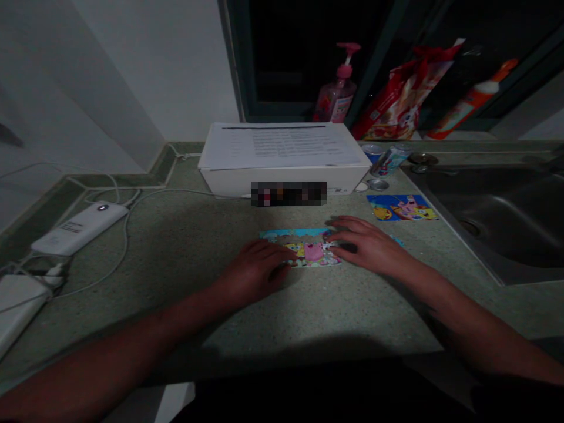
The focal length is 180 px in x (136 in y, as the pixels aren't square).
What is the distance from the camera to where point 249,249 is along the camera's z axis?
304 mm

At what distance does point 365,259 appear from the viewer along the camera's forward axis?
0.30m

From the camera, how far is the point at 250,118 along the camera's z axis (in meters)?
0.56

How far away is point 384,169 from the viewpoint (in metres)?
0.49

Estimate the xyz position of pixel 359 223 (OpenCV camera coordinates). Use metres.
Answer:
(0.144, 0.029, 0.334)

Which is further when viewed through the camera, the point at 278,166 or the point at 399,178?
the point at 399,178

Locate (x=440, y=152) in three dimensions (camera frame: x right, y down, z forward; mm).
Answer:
(532, -261, 596)

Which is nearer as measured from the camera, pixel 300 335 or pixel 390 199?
pixel 300 335

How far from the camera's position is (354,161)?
37.2 centimetres

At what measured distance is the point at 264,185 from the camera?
0.42 meters

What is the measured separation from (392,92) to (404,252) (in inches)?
20.32

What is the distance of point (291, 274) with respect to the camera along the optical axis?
0.33 metres

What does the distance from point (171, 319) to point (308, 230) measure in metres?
0.28

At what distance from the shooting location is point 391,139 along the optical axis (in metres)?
0.54

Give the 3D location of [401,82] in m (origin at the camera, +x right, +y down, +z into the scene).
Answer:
(0.298, -0.426, 0.444)

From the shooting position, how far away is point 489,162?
593mm

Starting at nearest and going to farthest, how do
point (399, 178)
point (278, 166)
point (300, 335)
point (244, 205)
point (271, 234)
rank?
point (300, 335) → point (278, 166) → point (271, 234) → point (244, 205) → point (399, 178)

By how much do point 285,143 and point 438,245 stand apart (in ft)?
1.46

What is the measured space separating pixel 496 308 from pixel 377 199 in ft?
1.09

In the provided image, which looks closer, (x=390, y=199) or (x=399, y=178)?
(x=390, y=199)

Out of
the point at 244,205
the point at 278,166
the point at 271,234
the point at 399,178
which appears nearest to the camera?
the point at 278,166

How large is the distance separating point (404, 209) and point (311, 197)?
0.796ft

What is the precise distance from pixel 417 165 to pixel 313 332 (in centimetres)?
61.8
